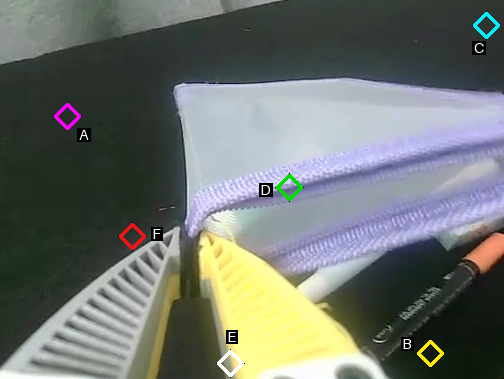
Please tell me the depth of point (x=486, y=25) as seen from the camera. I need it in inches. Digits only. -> 13.7
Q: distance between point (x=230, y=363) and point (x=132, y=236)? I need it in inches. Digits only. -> 7.7
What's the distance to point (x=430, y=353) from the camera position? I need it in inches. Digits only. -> 8.1
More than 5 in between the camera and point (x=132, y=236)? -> yes
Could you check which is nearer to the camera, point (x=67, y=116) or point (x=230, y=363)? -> point (x=230, y=363)
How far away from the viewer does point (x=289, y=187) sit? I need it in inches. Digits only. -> 5.3
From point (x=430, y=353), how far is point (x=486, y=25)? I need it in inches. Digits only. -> 10.6
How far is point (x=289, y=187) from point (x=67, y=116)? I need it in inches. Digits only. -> 10.3
